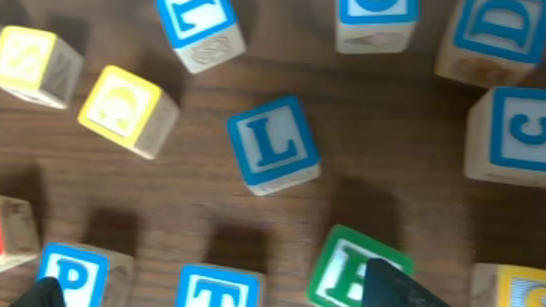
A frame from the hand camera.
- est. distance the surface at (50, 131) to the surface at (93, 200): 4.5 centimeters.
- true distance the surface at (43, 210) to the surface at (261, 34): 14.0 centimeters.
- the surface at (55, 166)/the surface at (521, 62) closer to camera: The surface at (521, 62).
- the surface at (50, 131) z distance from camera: 23.4 centimeters.
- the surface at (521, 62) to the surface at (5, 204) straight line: 22.1 centimeters.
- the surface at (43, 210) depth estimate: 22.5 centimeters.
